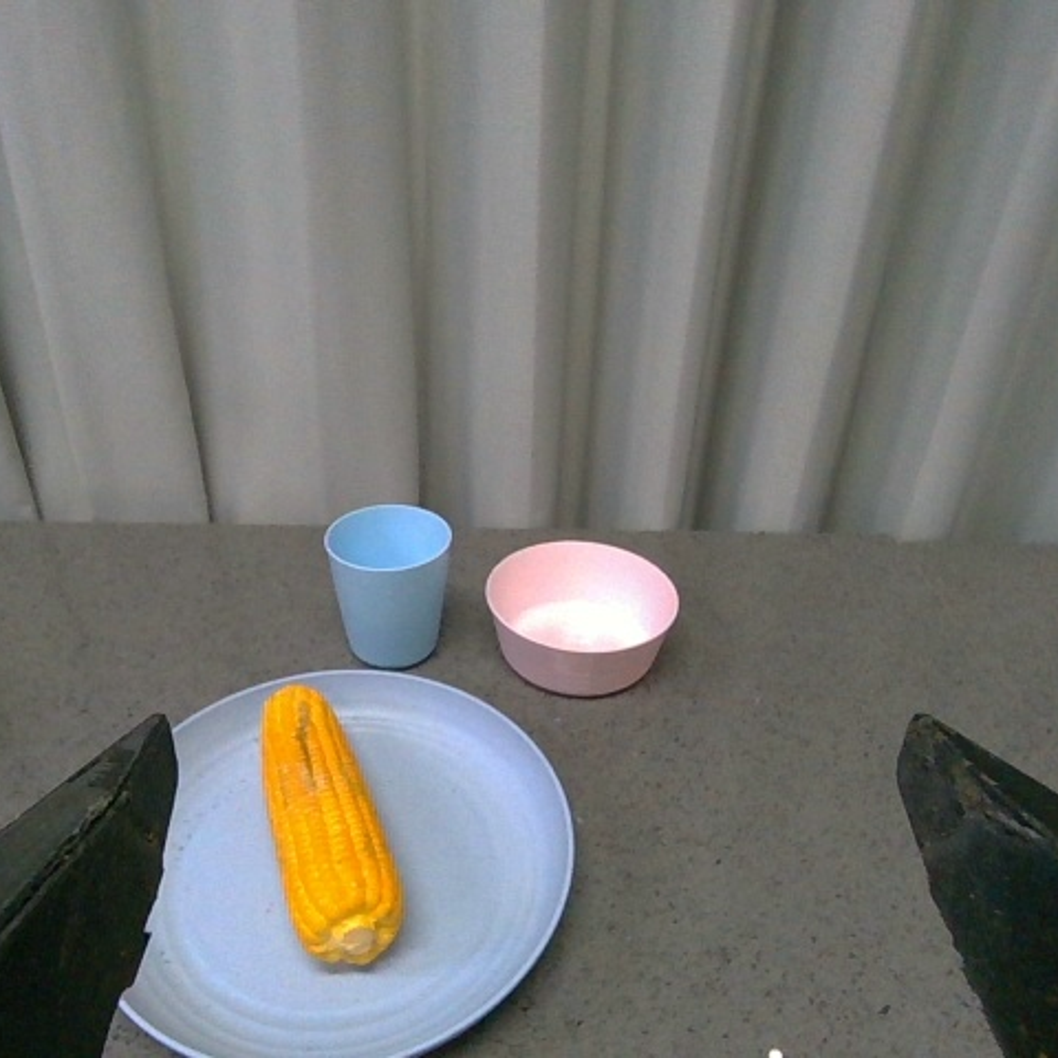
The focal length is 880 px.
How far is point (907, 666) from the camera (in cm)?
55.9
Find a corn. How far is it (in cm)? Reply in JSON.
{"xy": [331, 849], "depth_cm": 37.2}
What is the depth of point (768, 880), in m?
0.419
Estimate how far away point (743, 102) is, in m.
0.566
